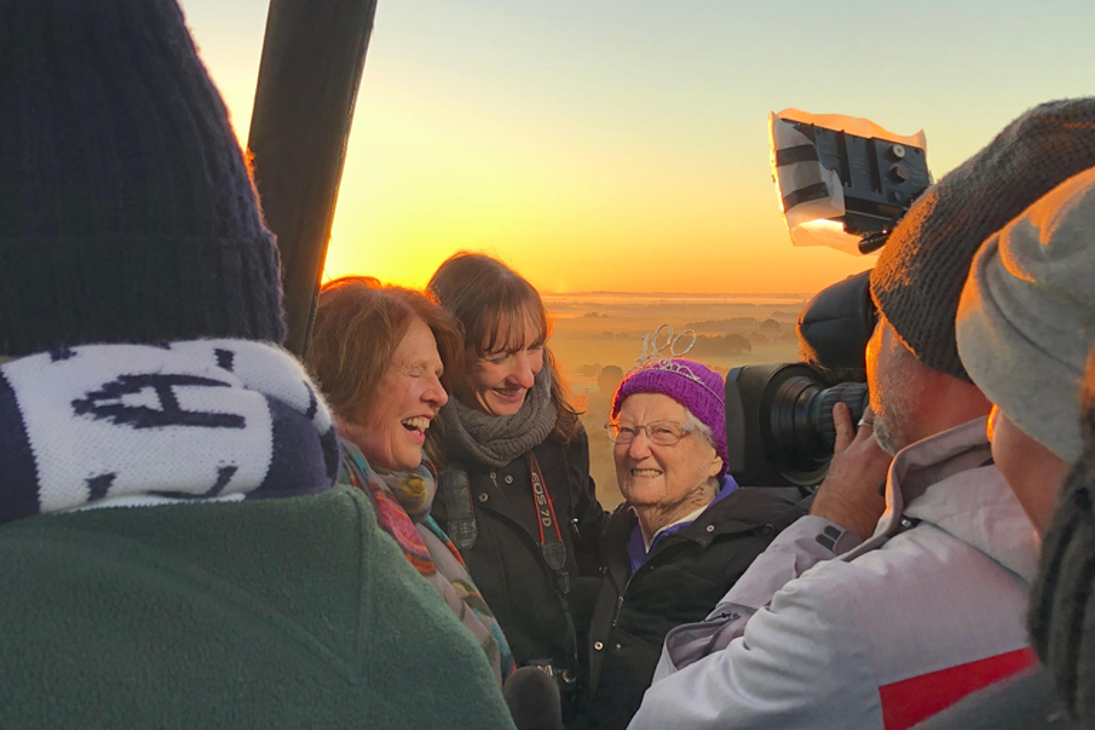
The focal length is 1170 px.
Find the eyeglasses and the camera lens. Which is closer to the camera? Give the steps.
Eyeglasses: at (650, 431), depth: about 180.8 cm
Camera lens: at (784, 422), depth: about 144.8 cm
Comparison: 144.8 < 180.8
Closer to the camera: camera lens
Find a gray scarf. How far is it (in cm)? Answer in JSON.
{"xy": [501, 428], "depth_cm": 177.4}
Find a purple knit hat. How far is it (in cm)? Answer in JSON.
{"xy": [683, 392], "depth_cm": 180.4}
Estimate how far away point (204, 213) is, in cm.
81.0
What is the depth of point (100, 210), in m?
0.793
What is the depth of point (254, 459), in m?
0.790
